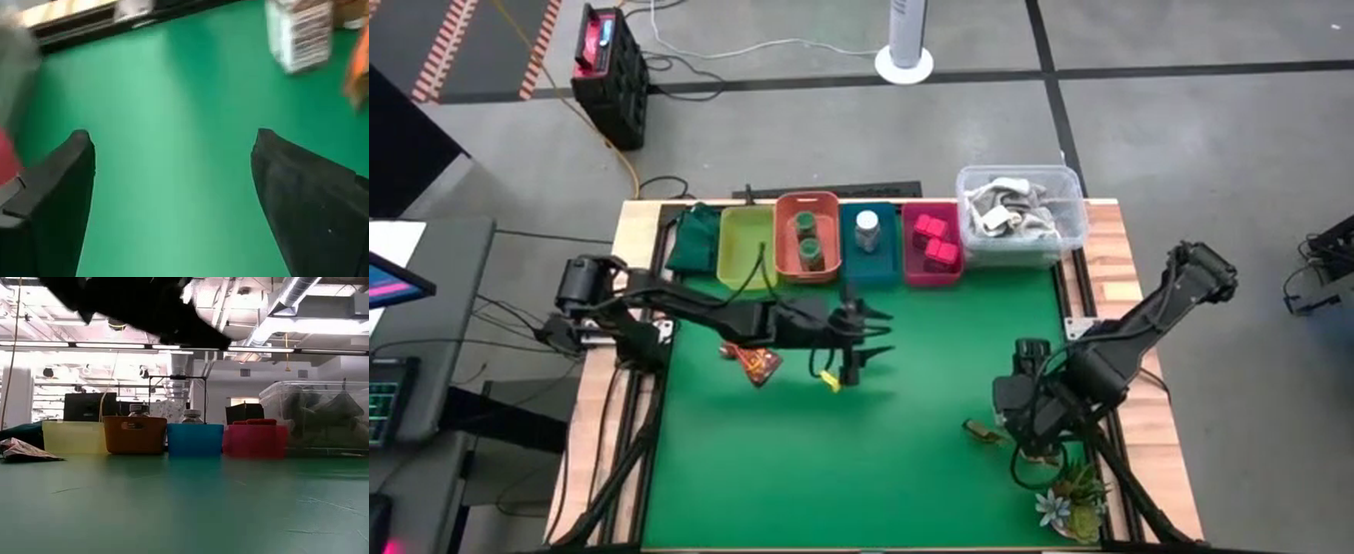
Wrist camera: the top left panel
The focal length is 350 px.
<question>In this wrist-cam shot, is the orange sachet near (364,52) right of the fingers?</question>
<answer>yes</answer>
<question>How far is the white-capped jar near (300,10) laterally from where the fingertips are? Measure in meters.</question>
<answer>right by 0.131</answer>
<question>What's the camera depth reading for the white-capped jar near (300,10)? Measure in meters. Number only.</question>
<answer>0.311</answer>
